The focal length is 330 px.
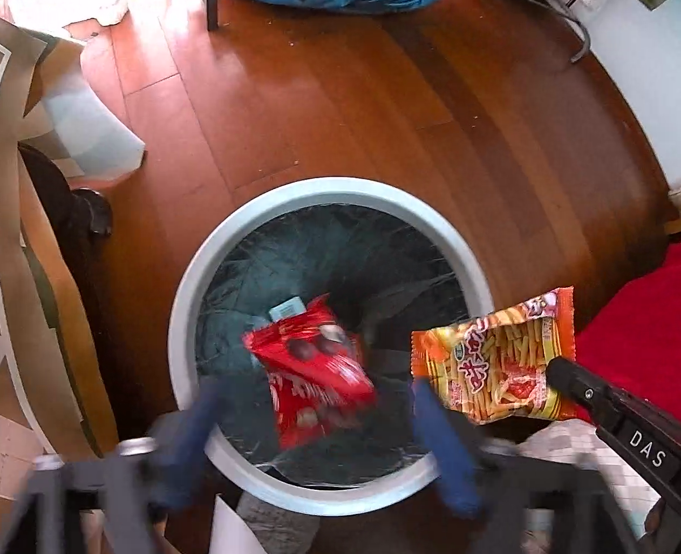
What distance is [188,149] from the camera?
49.6 centimetres

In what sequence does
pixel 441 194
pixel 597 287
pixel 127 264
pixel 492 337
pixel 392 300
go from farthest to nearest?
pixel 597 287 > pixel 441 194 > pixel 127 264 > pixel 392 300 > pixel 492 337

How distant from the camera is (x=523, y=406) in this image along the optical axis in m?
0.167

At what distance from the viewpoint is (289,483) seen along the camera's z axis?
207mm

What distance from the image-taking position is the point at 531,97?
73.7 cm

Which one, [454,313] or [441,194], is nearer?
[454,313]

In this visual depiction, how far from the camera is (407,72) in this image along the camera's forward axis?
63.2 cm

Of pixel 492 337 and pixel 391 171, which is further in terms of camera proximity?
pixel 391 171

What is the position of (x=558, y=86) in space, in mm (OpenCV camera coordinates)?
(751, -648, 805)

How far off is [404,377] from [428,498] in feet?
1.109

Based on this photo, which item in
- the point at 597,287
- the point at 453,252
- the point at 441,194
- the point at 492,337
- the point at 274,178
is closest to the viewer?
the point at 492,337

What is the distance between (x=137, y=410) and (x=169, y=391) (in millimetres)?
63

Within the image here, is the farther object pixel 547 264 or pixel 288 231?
pixel 547 264

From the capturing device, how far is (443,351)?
198 mm

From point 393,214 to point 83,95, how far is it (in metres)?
0.442

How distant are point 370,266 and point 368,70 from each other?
501mm

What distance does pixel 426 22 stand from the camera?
0.696m

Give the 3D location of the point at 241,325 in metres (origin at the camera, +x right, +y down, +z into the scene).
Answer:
(-0.108, 0.053, 0.348)

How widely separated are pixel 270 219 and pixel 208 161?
0.346m

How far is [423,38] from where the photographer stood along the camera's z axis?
2.218 feet

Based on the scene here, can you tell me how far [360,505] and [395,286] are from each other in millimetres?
219

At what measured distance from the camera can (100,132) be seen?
0.356 meters

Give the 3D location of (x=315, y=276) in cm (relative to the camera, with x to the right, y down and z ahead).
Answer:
(-3.0, 0.0, 40.6)
